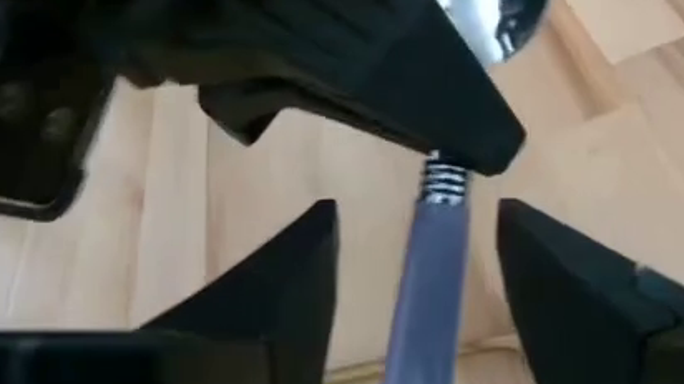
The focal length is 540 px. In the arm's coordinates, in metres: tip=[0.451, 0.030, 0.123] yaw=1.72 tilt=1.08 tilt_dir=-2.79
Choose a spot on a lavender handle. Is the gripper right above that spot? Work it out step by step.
Lavender handle: at (427, 273)
Where the gripper would land: (437, 232)
Gap right in the image ≈ -0.003 m
Gap up in the image ≈ -0.008 m
Image right, in the arm's axes = (cos(yaw), sin(yaw)) = (cos(1.72), sin(1.72)) = (-0.149, 0.989)
Image up, in the arm's axes = (-sin(yaw), cos(yaw)) = (-0.989, -0.149)
Move = gap right × image right + gap up × image up = -0.003 × (-0.149, 0.989) + (-0.008) × (-0.989, -0.149) = (0.008, -0.002) m
Target = tip + move = (0.451, 0.030) + (0.008, -0.002) = (0.459, 0.028) m
Distance to move = √(0.008² + (-0.002)²) = 0.008 m
Lined up (within 0.02 m)? 0.008 < 0.02, so yes
